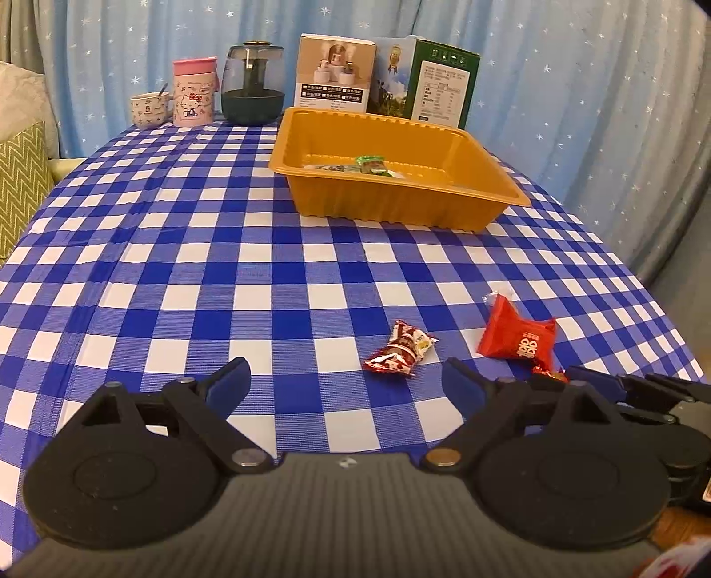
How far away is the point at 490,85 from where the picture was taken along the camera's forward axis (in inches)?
28.59

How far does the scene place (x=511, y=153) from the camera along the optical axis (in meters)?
0.844

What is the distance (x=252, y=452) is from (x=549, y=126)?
1.051m

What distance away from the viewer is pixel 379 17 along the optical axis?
0.580m

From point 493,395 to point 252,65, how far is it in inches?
25.41

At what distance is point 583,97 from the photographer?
0.697 metres

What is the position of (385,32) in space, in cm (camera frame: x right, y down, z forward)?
(9.1, -58.2, 61.4)

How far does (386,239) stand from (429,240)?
0.047 metres

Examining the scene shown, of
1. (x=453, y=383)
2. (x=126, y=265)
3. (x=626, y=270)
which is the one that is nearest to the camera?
(x=453, y=383)

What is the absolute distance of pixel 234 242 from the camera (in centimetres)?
28.7

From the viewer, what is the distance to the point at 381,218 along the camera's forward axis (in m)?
0.342

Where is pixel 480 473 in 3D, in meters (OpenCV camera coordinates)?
(0.026, 0.037, 0.052)

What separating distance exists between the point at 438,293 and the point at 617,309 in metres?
0.242

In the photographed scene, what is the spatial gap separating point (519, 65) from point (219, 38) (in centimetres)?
81.3

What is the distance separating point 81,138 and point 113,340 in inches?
47.20

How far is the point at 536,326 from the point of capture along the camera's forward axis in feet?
0.696

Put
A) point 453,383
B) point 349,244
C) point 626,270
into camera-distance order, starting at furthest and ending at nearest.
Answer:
point 626,270 > point 349,244 > point 453,383

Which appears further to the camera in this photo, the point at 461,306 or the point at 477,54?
the point at 477,54

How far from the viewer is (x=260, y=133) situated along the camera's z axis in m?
0.535

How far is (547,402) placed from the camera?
0.077 meters

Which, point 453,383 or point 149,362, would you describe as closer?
point 453,383

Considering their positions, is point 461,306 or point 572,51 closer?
point 461,306

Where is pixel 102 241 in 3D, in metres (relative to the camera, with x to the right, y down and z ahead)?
(-0.239, -0.039, 0.259)
